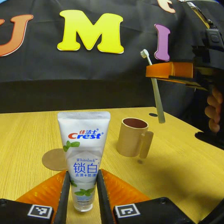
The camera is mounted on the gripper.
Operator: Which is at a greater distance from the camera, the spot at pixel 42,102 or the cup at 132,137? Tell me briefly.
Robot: The spot at pixel 42,102, it's more distant.
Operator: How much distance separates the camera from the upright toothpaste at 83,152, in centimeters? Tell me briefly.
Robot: 10.4 cm, roughly.
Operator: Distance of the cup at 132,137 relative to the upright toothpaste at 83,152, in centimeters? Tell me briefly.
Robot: Approximately 23.2 cm.
